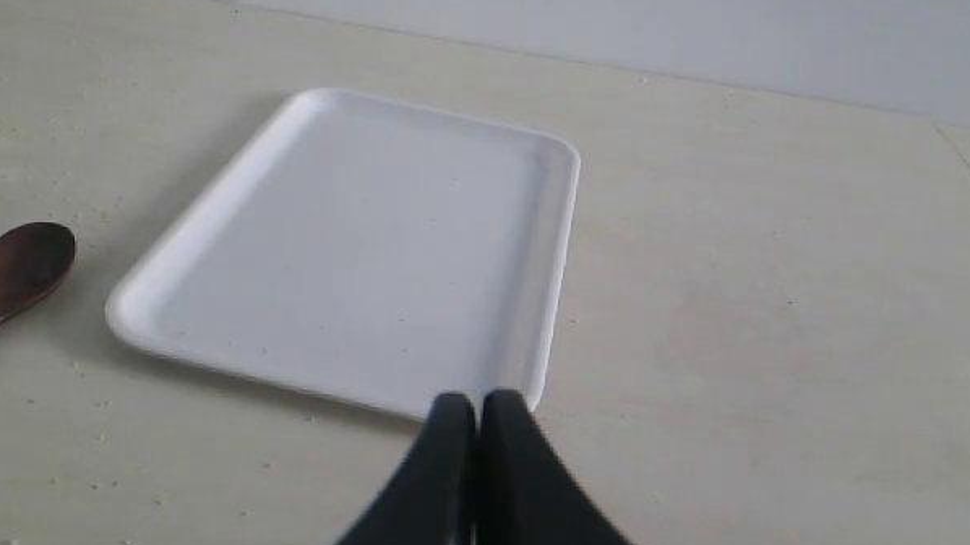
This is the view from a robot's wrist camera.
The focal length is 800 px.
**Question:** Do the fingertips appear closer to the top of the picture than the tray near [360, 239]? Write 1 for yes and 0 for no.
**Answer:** 0.

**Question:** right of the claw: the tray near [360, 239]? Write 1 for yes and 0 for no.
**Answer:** 0

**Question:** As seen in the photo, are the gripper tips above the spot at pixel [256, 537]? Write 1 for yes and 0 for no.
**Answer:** 1.

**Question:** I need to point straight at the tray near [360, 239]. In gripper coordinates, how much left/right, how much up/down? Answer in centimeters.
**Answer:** It's 6.3 centimeters left and 8.0 centimeters down.

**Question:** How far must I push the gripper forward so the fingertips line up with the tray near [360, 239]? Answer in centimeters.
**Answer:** The tray near [360, 239]: 30.0 centimeters.

